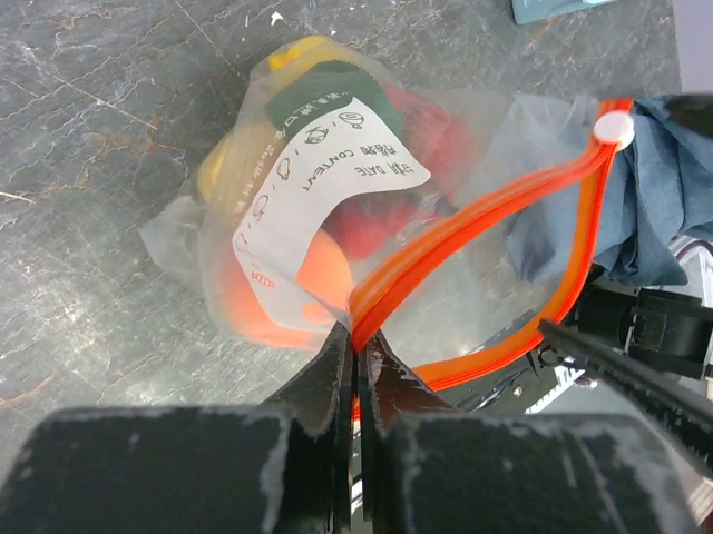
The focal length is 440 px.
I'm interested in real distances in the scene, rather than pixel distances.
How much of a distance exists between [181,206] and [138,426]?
0.305 meters

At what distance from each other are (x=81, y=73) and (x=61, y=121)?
0.033 metres

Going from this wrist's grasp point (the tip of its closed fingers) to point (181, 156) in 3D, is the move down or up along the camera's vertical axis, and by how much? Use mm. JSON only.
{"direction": "up", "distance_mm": 97}

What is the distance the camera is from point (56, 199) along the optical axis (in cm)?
27.6

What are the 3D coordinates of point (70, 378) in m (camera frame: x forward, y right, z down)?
(0.295, -0.200, 0.077)

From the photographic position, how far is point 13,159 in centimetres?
26.4

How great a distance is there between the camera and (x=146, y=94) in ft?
0.953

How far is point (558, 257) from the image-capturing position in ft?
1.363

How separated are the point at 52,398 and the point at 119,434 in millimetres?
332

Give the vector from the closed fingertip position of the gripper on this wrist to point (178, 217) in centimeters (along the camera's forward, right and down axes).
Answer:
(16.2, -13.0, -5.4)

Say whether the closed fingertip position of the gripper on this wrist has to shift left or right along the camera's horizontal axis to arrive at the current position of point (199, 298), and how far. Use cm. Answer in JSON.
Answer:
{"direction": "left", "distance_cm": 12.0}

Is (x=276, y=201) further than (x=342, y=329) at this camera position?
Yes

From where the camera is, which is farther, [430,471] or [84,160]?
[84,160]

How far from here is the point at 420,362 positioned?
1.410 feet

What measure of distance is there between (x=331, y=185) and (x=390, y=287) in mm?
61

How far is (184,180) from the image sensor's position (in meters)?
0.309

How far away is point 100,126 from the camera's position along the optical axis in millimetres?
281

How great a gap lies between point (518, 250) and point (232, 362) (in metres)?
0.304

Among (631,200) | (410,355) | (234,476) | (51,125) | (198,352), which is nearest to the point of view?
(234,476)

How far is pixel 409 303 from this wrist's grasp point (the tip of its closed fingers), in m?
0.268

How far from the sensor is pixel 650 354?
41.6cm

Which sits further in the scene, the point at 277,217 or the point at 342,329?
the point at 277,217

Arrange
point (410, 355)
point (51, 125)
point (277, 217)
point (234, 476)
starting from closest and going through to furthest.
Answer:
point (234, 476) < point (277, 217) < point (51, 125) < point (410, 355)

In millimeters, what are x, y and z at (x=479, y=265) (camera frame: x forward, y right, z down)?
(446, 119, -1)

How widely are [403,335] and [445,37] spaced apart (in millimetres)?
276

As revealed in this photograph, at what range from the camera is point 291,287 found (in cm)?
18.3

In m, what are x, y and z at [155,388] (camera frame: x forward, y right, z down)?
(0.321, -0.154, 0.091)
